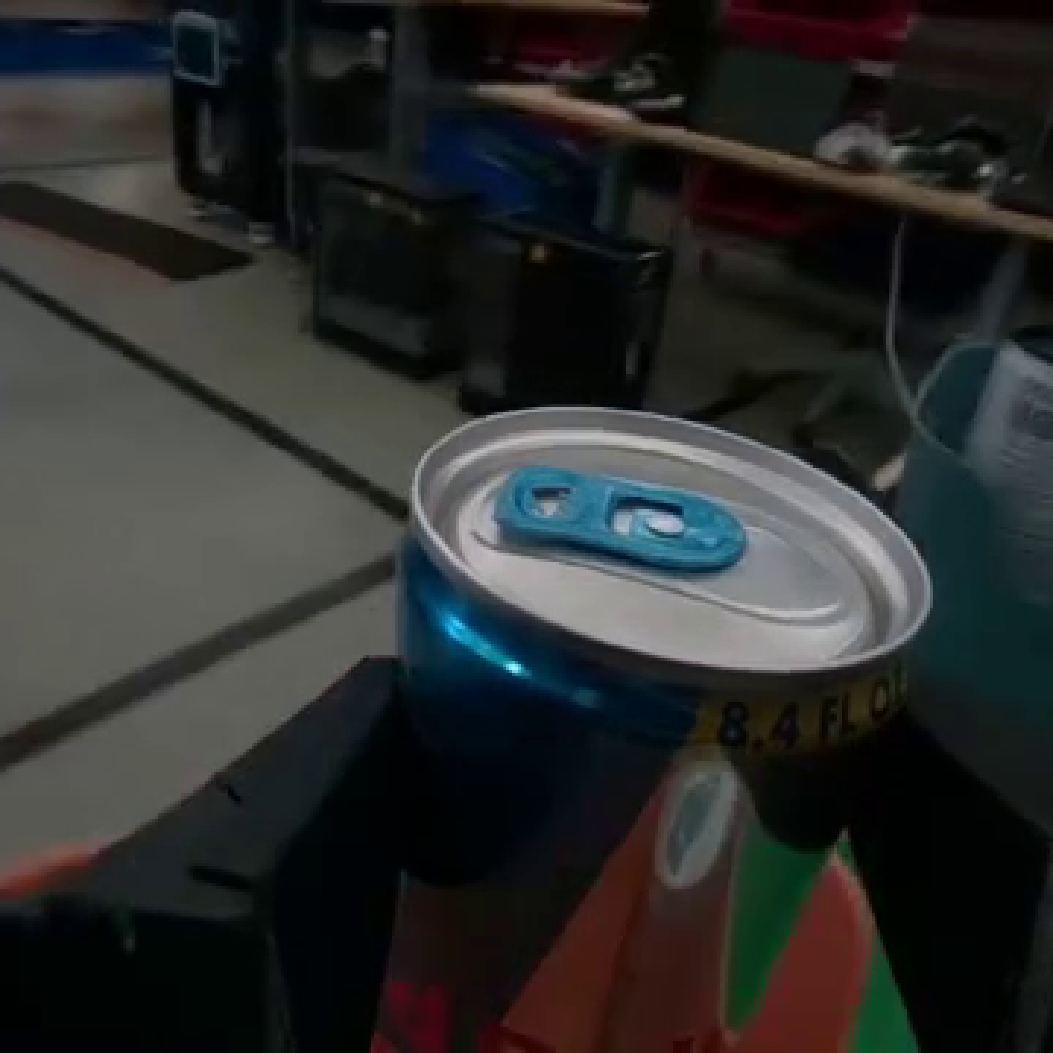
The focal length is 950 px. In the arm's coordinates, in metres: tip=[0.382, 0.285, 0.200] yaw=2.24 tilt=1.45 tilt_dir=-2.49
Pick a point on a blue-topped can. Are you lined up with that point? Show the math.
Blue-topped can: at (656, 633)
Where the gripper would land if lowered vertically: (603, 700)
Error right in the image ≈ -0.001 m
Error up in the image ≈ -0.021 m, after correcting for the viewing angle (in raw pixels, the point is above the landing spot)
Image right, in the arm's axes = (cos(yaw), sin(yaw)) = (cos(2.24), sin(2.24)) = (-0.620, 0.784)
Image up, in the arm's axes = (-sin(yaw), cos(yaw)) = (-0.784, -0.620)
Move = error right × image right + error up × image up = -0.001 × (-0.620, 0.784) + (-0.021) × (-0.784, -0.620) = (0.017, 0.012) m
Goal = tip + move = (0.382, 0.285) + (0.017, 0.012) = (0.399, 0.297) m
Distance to move = √(0.017² + 0.012²) = 0.021 m
Lined up (within 0.02 m)? 0.021 ≥ 0.02, so no
